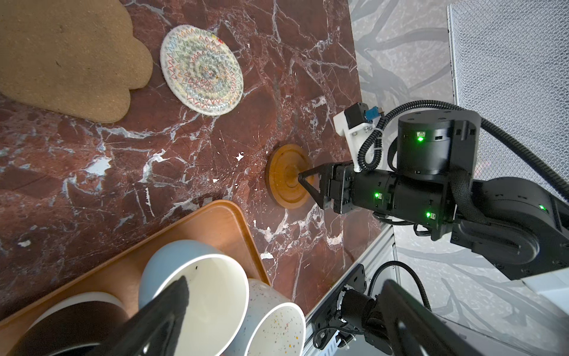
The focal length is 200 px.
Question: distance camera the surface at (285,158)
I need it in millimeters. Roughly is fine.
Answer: 350

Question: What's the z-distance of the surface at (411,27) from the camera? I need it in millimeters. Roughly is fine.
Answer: 490

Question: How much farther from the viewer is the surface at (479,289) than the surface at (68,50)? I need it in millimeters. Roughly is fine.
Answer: 348

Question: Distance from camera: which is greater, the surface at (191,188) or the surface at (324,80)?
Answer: surface at (324,80)

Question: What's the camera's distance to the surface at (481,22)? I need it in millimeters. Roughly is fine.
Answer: 402

